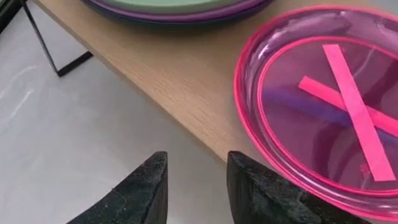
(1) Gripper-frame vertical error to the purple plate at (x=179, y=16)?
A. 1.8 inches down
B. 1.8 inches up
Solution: B
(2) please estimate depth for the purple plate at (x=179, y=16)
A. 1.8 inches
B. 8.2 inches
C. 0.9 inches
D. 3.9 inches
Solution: B
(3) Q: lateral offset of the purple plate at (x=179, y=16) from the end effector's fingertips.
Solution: 0.2 inches left.
